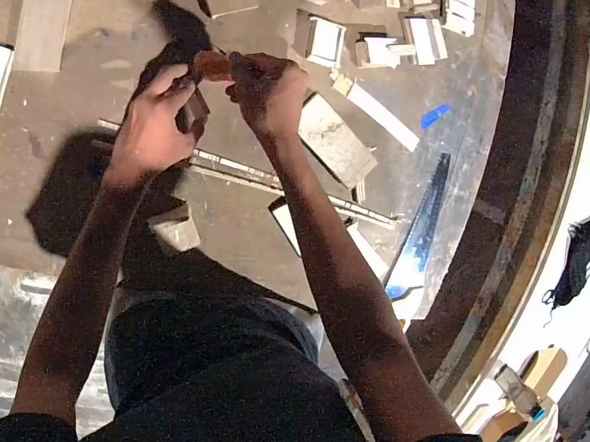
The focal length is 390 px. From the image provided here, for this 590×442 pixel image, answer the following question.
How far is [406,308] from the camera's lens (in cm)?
74.1

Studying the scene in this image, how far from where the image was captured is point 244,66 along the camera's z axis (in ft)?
1.340

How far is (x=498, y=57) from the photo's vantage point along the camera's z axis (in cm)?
65.6

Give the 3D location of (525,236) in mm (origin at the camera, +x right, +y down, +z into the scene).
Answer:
(738, 46, 1054)

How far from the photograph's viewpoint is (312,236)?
40.3 centimetres

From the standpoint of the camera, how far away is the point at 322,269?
40.4cm

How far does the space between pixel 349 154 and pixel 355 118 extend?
0.060 metres

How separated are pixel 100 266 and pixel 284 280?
0.336m

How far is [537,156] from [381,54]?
2.693ft

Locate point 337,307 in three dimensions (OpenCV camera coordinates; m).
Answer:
(0.047, 0.090, 0.397)

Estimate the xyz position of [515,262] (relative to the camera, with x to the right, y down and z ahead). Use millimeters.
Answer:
(709, 126, 1066)

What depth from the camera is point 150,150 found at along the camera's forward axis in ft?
1.297

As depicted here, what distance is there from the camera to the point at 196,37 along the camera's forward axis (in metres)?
0.478

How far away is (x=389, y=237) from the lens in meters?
0.689

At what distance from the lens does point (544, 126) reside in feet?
3.320
